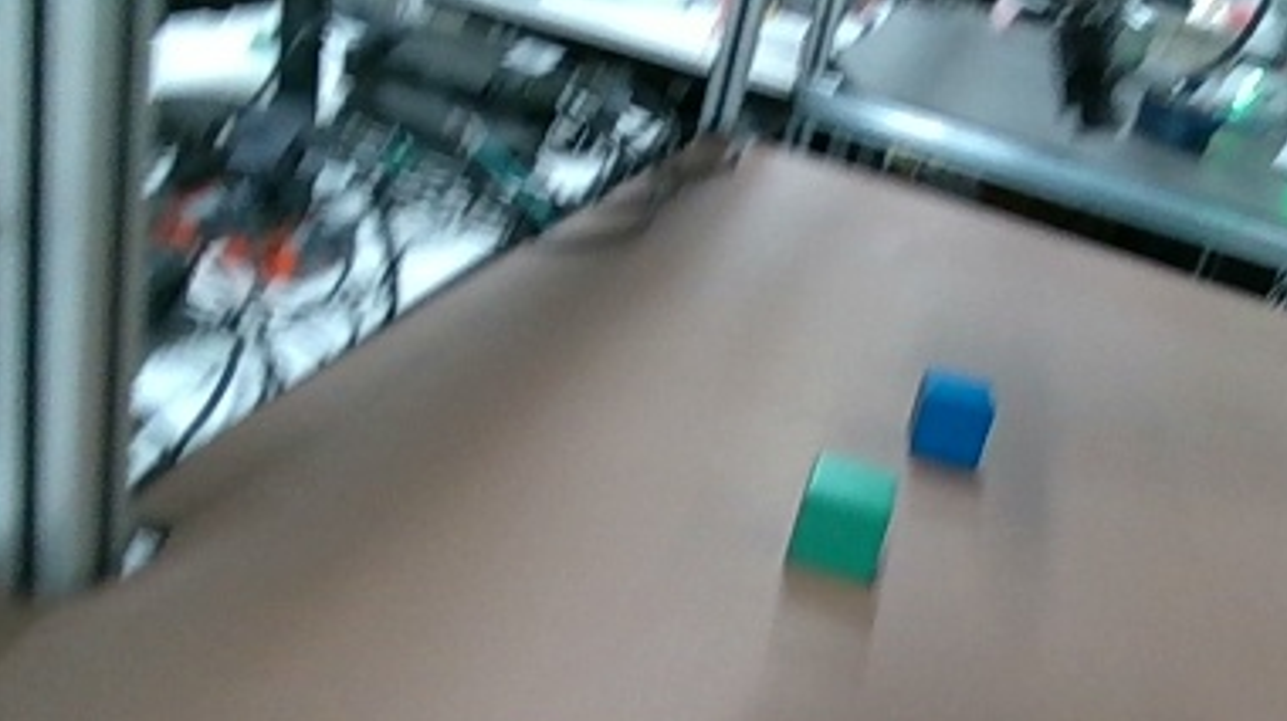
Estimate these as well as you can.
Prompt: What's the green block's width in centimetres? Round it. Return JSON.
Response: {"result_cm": 5}

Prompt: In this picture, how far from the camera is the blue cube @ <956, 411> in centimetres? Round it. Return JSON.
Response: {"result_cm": 90}

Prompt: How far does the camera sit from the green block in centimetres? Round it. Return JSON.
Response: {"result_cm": 73}

